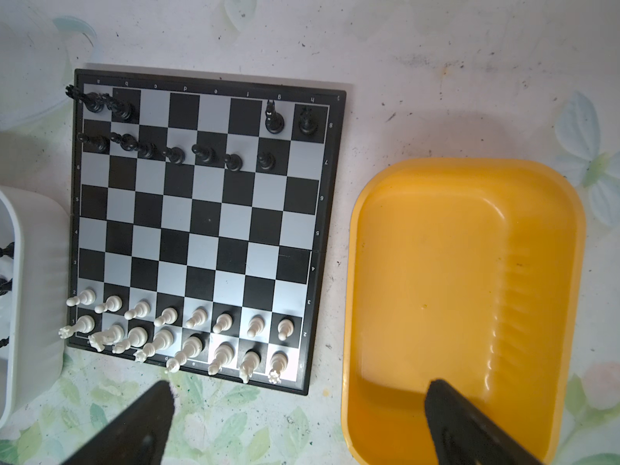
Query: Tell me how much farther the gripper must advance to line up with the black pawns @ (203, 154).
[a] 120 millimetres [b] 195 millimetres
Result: b
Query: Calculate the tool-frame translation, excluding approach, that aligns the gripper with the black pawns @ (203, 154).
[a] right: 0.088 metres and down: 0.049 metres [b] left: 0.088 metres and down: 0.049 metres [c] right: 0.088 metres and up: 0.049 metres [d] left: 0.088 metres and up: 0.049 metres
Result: d
